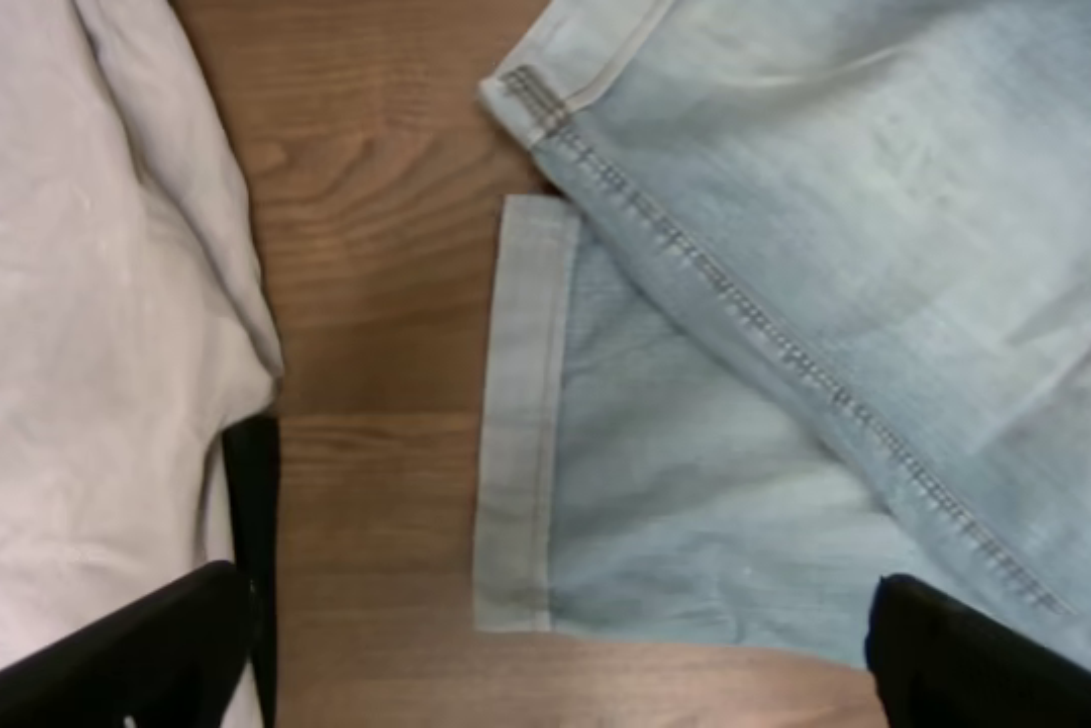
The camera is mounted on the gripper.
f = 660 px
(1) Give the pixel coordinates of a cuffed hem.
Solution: (518, 405)
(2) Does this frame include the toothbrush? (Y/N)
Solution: N
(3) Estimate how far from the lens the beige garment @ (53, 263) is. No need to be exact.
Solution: Approximately 26 cm
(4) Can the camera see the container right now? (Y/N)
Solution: N
